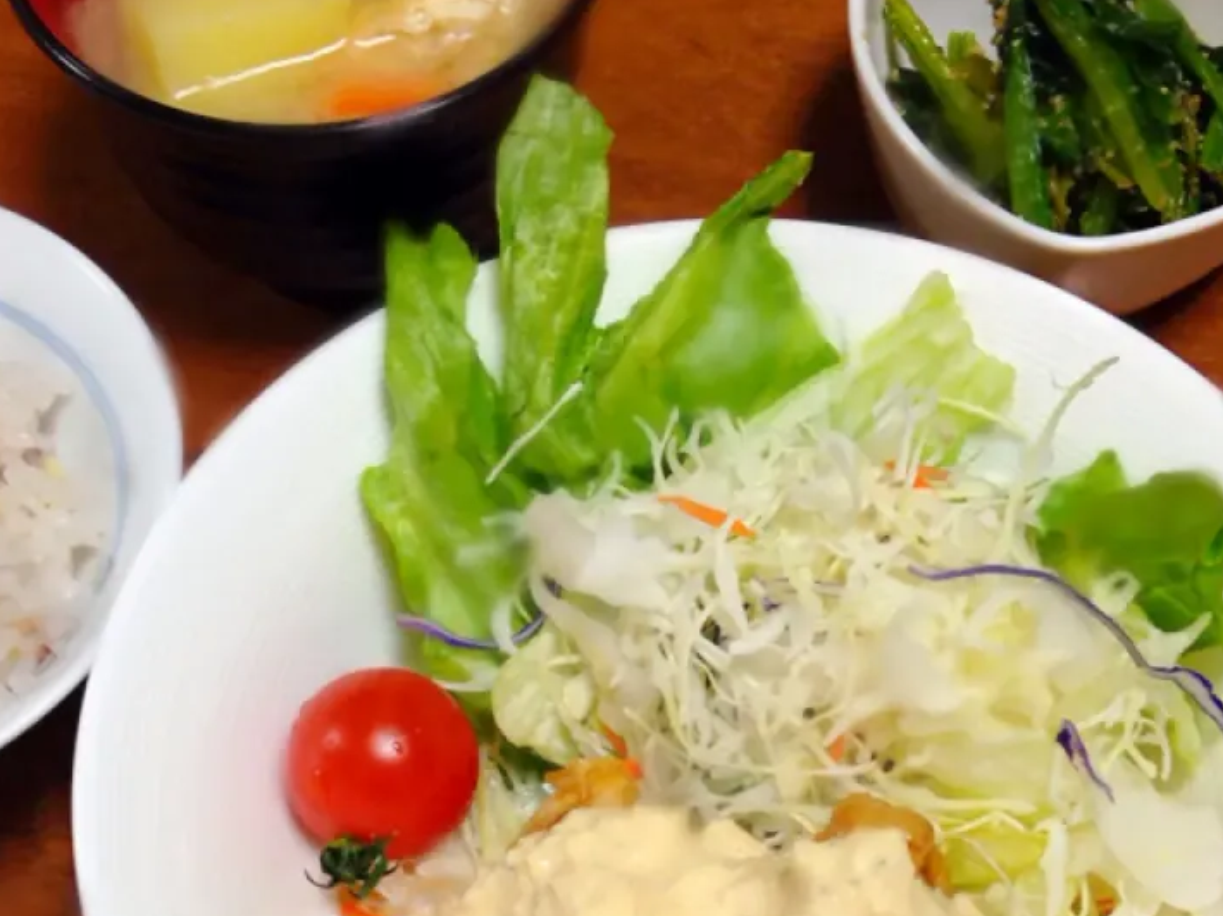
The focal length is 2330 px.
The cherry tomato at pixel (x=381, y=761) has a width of 1.3in.
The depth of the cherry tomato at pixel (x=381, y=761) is 16.3in.
